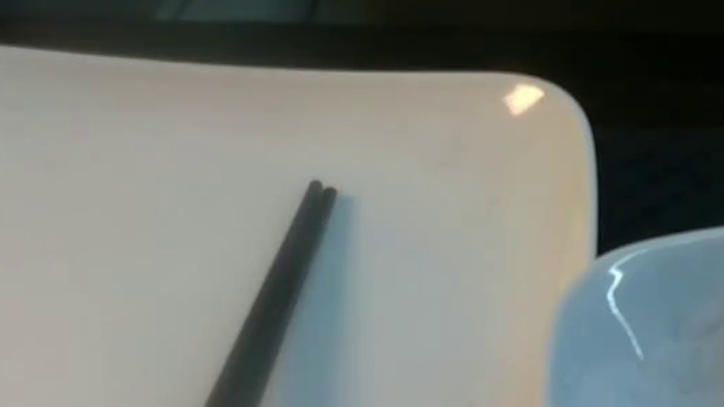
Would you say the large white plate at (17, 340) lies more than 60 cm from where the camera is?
Nope
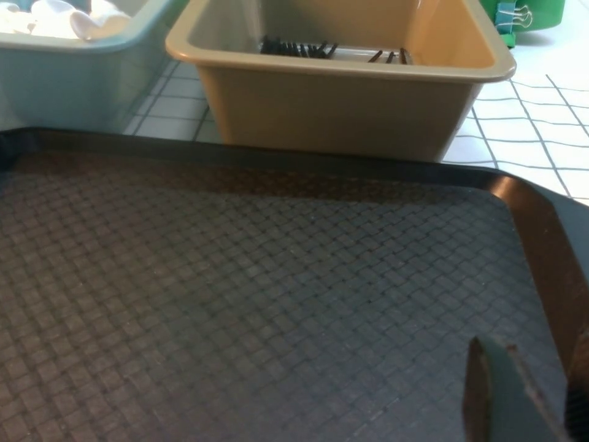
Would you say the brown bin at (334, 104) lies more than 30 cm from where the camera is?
Yep
